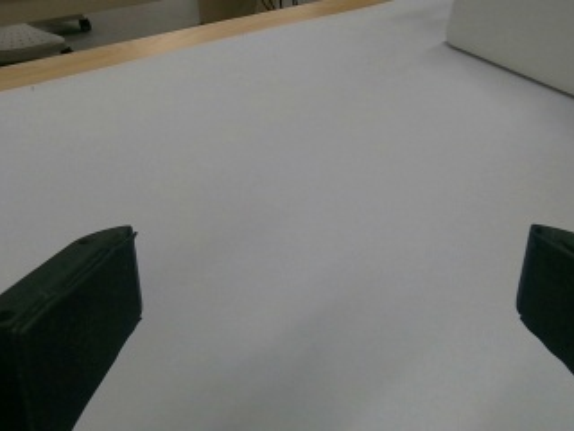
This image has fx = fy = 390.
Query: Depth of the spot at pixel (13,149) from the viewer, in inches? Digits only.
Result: 10.2
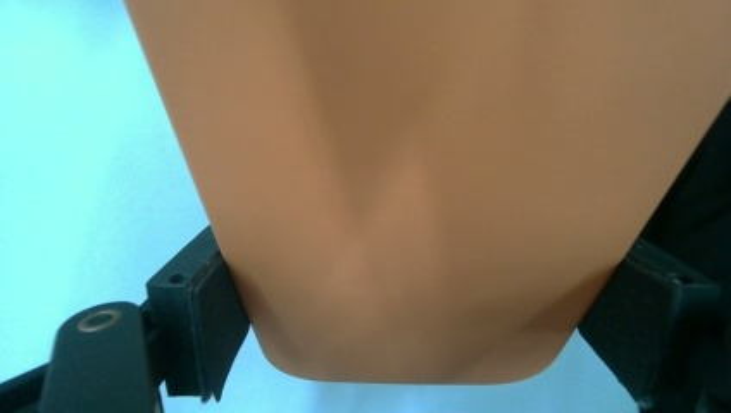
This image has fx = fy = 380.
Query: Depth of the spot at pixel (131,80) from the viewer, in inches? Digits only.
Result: 7.5
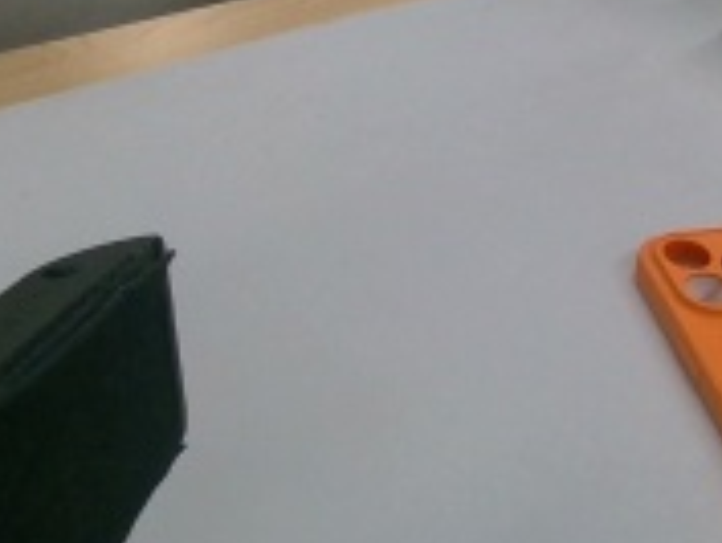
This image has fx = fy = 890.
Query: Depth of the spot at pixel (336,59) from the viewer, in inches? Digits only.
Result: 17.2
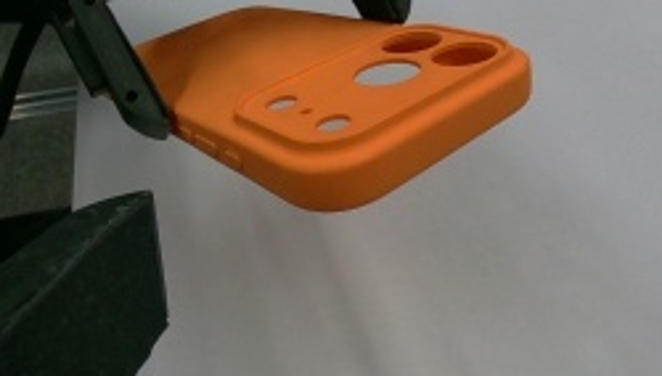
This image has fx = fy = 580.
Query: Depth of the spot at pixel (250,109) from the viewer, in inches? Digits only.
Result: 5.4
